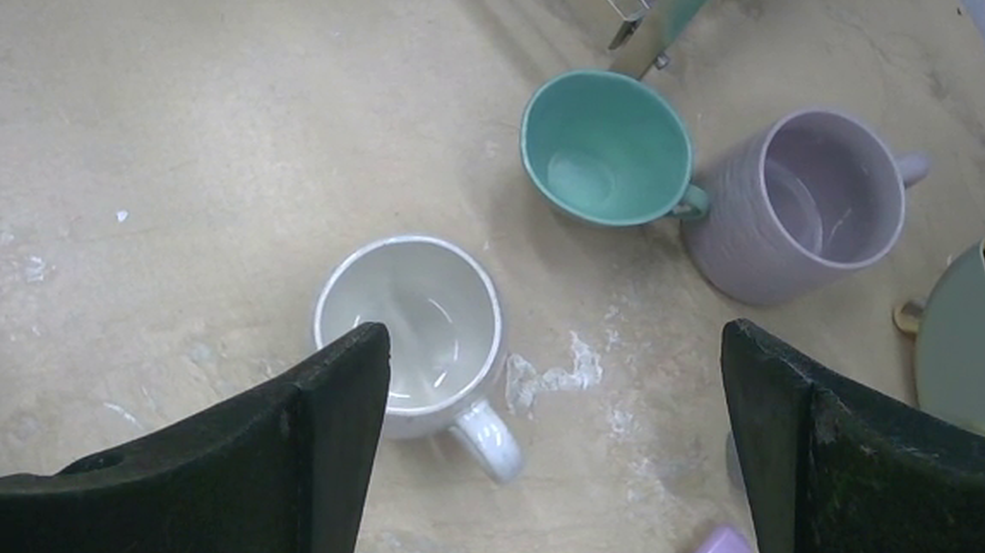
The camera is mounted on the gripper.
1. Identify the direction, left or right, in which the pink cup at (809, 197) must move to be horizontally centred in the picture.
Left.
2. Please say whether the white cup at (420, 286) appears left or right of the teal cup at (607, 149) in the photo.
Left.
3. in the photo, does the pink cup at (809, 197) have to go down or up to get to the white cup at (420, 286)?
Down.
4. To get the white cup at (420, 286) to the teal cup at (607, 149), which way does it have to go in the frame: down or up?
Up.
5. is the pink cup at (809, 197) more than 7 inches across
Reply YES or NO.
NO.
